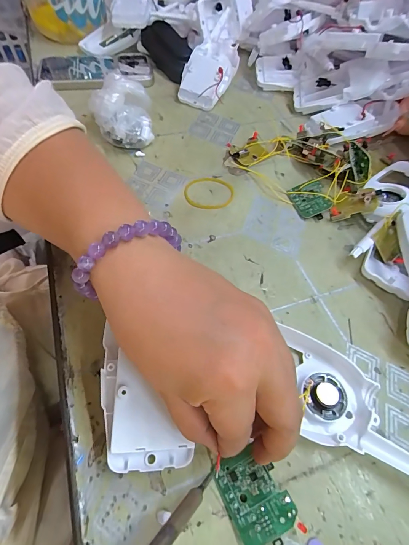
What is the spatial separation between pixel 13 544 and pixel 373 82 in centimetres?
56.7

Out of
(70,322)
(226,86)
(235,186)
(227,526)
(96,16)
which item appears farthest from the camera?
(96,16)

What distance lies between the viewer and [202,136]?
35.7 centimetres

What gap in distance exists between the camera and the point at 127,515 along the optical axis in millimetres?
159

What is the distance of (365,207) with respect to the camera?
281 millimetres

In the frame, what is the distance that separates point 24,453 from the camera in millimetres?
258

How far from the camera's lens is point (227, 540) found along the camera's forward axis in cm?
15.7

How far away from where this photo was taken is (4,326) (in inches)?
11.22

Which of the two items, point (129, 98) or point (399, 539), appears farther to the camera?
point (129, 98)

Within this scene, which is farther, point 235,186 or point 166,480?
point 235,186

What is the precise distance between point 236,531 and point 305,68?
1.676 feet

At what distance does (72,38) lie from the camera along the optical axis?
1.505 ft

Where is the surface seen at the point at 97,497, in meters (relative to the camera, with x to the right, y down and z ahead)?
(-0.059, 0.124, 0.162)

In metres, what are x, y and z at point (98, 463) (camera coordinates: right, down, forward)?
(-0.061, 0.111, 0.170)

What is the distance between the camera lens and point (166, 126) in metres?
0.361

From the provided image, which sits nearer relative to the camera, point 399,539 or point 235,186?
point 399,539

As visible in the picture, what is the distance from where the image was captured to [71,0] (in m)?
0.413

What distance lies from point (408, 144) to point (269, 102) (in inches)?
7.36

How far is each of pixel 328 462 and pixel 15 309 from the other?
0.332 meters

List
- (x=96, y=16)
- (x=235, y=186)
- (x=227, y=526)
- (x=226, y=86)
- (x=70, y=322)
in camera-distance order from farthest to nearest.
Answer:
(x=96, y=16) → (x=226, y=86) → (x=235, y=186) → (x=70, y=322) → (x=227, y=526)

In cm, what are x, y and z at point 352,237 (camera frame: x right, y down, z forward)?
(14.4, -3.4, 28.5)

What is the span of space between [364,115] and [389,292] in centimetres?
22.3

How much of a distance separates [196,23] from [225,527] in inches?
22.62
